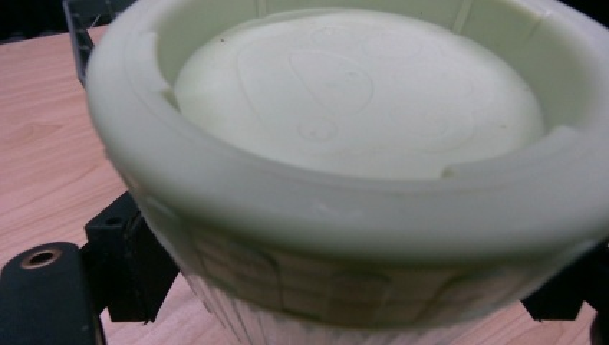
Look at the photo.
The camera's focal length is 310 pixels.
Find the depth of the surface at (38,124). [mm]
About 255 mm
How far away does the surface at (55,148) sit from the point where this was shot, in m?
About 0.237 m
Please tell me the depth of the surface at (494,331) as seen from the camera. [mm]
About 156 mm
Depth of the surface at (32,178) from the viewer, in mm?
About 216 mm
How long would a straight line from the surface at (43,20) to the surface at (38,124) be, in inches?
About 79.3 in
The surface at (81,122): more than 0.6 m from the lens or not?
No
